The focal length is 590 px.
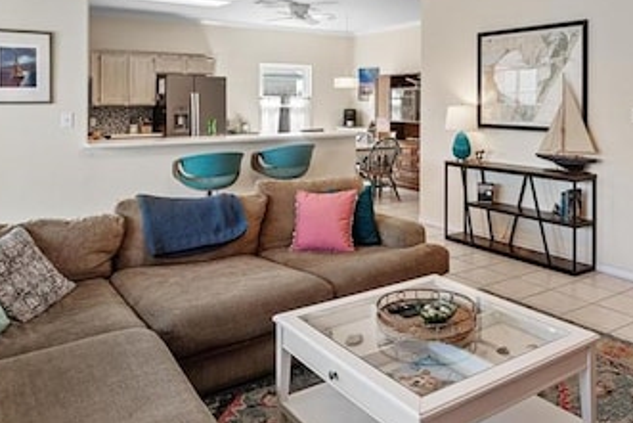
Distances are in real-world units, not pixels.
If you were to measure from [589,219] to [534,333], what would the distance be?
8.93 feet

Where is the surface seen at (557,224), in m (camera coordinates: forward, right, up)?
(4.68, 1.99, -0.11)

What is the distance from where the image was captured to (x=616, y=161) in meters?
4.33

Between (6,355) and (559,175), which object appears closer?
(6,355)

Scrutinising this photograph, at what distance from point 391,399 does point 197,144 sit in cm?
353

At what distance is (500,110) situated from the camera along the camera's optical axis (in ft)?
17.2

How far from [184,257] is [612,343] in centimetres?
244

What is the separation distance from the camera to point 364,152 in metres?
8.92

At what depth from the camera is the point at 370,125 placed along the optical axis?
9592mm

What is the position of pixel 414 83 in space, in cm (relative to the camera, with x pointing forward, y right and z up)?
(875, 150, 197)

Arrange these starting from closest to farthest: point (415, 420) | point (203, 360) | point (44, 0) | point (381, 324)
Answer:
point (415, 420)
point (381, 324)
point (203, 360)
point (44, 0)

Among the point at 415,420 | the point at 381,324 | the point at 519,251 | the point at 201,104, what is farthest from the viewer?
the point at 201,104

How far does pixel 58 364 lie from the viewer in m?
2.15

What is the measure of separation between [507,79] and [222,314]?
3.62 m

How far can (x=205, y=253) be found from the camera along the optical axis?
11.3ft

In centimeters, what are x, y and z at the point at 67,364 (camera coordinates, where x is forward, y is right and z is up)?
(215, -84, -51)

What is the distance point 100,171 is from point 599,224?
3904mm

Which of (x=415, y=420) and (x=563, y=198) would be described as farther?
(x=563, y=198)

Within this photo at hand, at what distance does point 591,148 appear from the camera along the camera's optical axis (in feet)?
14.5

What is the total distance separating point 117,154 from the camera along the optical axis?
462 cm

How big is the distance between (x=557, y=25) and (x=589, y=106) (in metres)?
0.72

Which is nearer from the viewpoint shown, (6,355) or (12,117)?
(6,355)

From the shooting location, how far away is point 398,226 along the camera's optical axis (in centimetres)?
373
